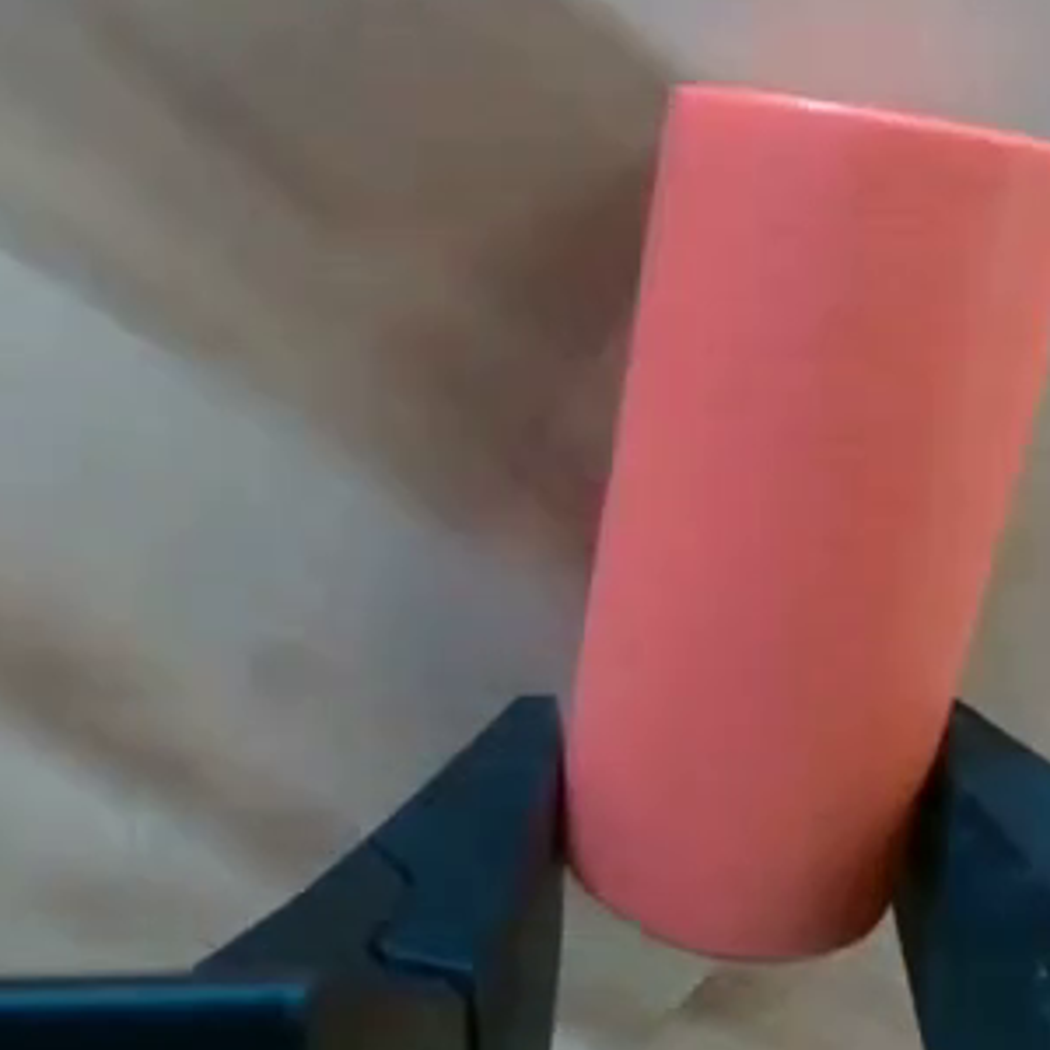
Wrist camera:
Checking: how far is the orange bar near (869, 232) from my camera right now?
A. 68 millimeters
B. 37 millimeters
A
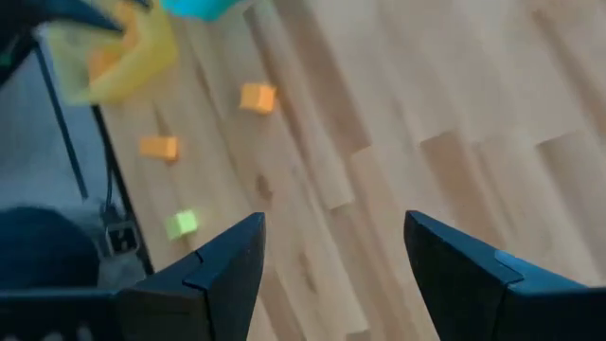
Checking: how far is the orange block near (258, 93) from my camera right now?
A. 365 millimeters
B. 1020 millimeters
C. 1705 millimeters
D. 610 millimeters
A
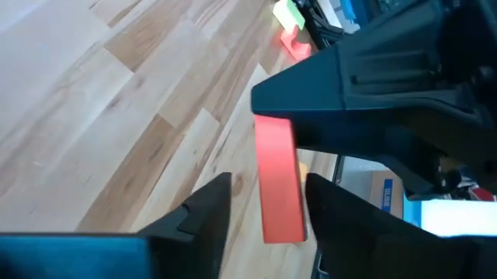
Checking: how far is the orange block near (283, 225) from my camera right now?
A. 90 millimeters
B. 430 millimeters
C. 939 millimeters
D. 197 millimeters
A
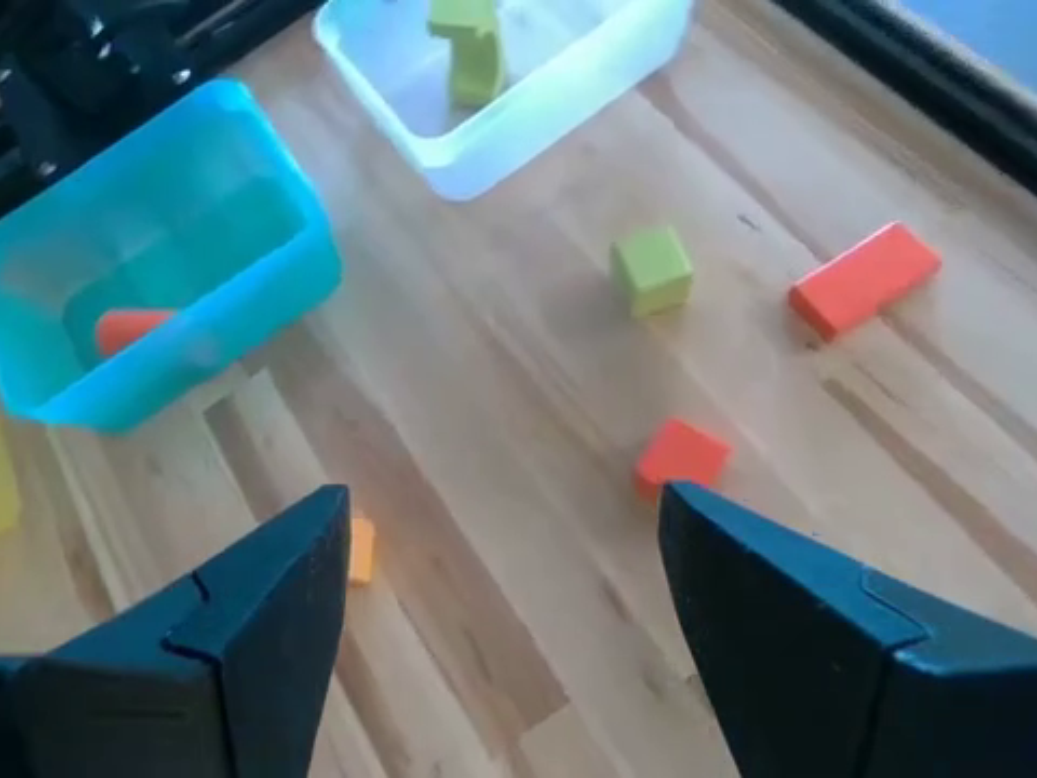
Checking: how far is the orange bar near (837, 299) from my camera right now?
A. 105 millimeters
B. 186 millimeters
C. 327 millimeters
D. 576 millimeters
C
